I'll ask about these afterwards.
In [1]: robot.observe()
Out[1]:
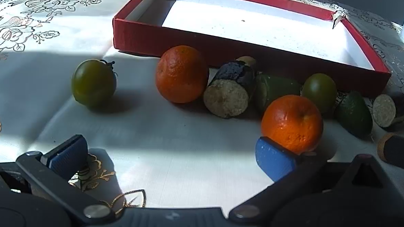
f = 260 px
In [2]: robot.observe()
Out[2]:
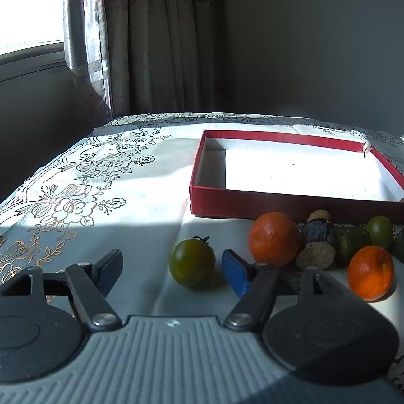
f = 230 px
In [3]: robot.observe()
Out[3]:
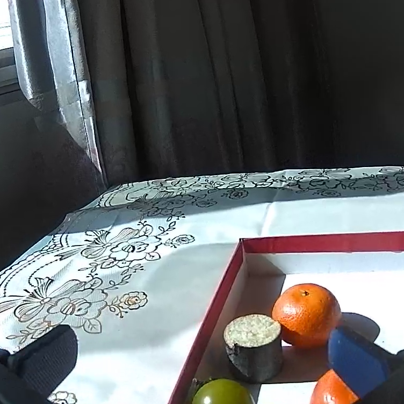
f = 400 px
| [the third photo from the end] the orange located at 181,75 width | 39 mm. |
